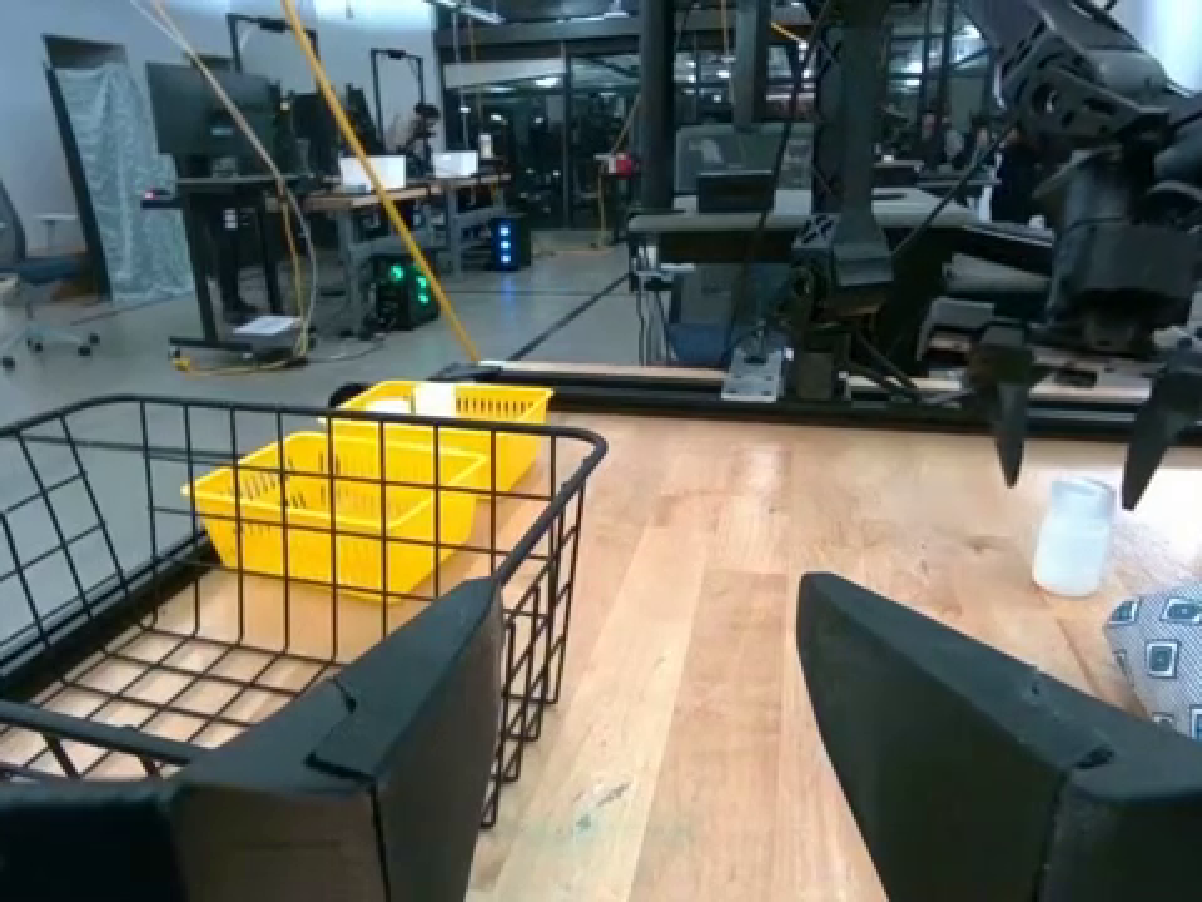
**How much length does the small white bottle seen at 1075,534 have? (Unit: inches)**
2.7 in.

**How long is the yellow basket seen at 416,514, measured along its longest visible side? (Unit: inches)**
6.8 in.

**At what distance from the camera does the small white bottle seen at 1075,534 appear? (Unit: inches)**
17.7 in.

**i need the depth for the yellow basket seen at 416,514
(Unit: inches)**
18.4 in.

